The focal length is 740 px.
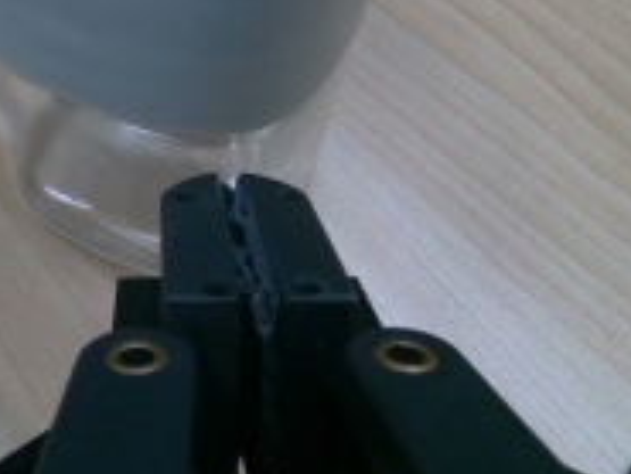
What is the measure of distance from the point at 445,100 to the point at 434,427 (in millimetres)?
173

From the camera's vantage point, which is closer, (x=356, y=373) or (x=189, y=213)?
(x=356, y=373)

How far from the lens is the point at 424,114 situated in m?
0.223

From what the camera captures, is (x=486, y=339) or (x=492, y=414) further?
(x=486, y=339)

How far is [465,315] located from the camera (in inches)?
7.70

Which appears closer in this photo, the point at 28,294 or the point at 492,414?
the point at 492,414

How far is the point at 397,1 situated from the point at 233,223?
0.533ft

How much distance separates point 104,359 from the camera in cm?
6.9

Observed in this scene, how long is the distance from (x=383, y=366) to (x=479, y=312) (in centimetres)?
12.9

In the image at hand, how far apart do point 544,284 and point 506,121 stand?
0.051 m

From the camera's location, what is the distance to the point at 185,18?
3.95 inches

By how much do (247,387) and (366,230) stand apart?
12.1cm

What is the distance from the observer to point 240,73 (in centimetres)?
11.0

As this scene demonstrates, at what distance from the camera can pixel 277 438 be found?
0.080 m

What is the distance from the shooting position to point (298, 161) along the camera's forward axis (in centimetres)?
20.6

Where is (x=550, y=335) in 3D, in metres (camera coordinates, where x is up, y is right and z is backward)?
(-0.024, 0.056, -0.198)

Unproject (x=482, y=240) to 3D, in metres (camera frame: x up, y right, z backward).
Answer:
(0.000, 0.042, -0.207)

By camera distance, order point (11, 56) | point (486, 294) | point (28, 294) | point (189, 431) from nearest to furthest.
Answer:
point (189, 431) → point (11, 56) → point (28, 294) → point (486, 294)

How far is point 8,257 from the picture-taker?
0.177m

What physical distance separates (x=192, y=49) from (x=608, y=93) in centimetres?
17.0

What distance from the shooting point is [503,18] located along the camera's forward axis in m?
0.247

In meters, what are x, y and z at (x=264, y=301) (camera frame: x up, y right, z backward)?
(-0.007, -0.006, -0.084)

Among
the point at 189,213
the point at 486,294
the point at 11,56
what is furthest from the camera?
the point at 486,294
